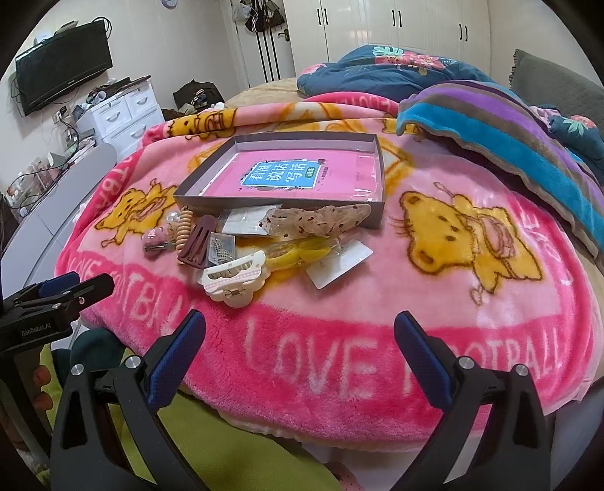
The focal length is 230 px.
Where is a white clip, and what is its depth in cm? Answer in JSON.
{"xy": [231, 283], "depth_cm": 21.1}
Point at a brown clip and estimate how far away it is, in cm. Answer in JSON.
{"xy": [193, 251], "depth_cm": 24.8}
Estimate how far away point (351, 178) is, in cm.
34.9
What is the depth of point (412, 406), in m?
0.14
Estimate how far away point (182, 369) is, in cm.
7.9
